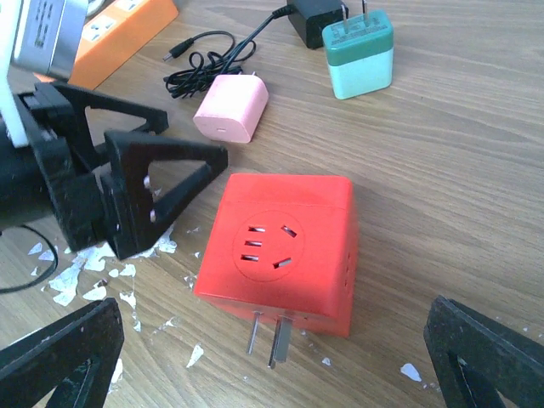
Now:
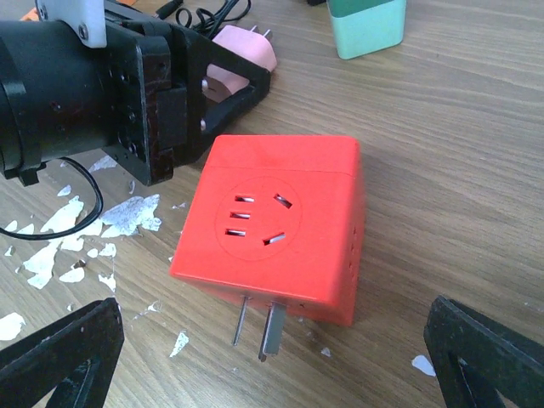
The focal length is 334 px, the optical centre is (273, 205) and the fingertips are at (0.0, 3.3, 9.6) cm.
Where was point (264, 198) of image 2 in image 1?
[273, 228]
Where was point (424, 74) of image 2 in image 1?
[410, 114]
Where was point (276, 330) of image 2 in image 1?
[284, 340]
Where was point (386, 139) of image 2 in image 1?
[377, 172]
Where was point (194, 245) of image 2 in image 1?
[214, 268]
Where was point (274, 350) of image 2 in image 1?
[283, 358]
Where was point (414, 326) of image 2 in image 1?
[402, 338]
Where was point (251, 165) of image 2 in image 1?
[261, 200]
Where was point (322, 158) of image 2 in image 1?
[321, 195]
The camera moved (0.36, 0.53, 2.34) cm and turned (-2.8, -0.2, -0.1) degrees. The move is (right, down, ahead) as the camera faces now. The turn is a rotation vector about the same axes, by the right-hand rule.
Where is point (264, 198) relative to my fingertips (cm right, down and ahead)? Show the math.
Match in image 1: (273, 228)
Lens distortion: small
Corrected for the turn = (273, 228) rotated by (2.8, 0.2, 0.1) degrees = (274, 212)
Disparity in y = 212 − 198 = 14 px
Pixels from centre = 212 − 205 = 7 px
Depth = (focal length × move down − pixels from centre × move ahead) ÷ disparity = (334 × 0.53 − 7 × 2.34) ÷ 14 = (177.02 − 16.38) ÷ 14 = 160.64 ÷ 14 = 11.5 cm
Right of the camera = (x − centre x) × depth ÷ focal length = (264 − 273) × 11.5 ÷ 334 = -0.3 cm
Down from the camera = (y − centre y) × depth ÷ focal length = (198 − 205) × 11.5 ÷ 334 = -0.2 cm
Offset = (right, down, depth) − fingertips = (-0.3, -0.2, 11.5) − (0.0, 3.3, 9.6) = (-0.3, -3.5, 1.9) cm
Is that point where the fingertips would close? no
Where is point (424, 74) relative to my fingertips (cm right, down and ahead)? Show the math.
Match in image 1: (410, 114)
Lens distortion: small
Corrected for the turn = (410, 114) rotated by (2.8, 0.2, 0.1) degrees = (414, 96)
Disparity in y = 96 − 74 = 22 px
Pixels from centre = 96 − 205 = -109 px
Depth = (focal length × move down − pixels from centre × move ahead) ÷ disparity = (334 × 0.53 − (-109) × 2.34) ÷ 22 = (177.02 − (-255.06)) ÷ 22 = 432.08 ÷ 22 = 19.6 cm
Right of the camera ≈ 9.0 cm
Down from the camera ≈ -7.8 cm
Offset = (right, down, depth) − fingertips = (9.0, -7.8, 19.6) − (0.0, 3.3, 9.6) = (9.0, -11.1, 10.0) cm
Is that point where the fingertips would close? no
